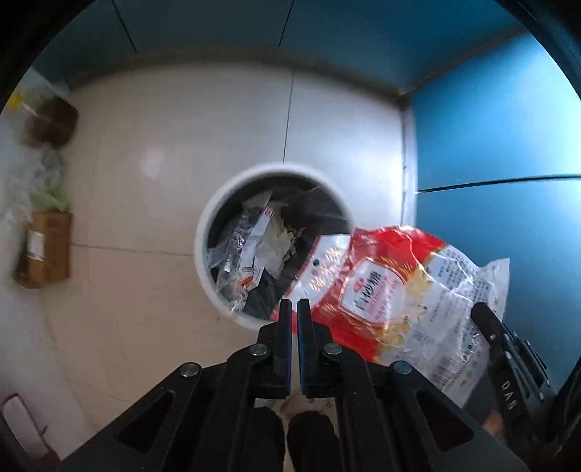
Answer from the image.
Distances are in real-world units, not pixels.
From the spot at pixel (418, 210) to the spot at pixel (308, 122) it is 0.37 m.
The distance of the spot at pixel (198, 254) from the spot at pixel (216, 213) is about 0.06 m.
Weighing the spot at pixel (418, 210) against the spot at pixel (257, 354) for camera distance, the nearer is the spot at pixel (257, 354).
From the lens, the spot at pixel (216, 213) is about 0.30 m away.
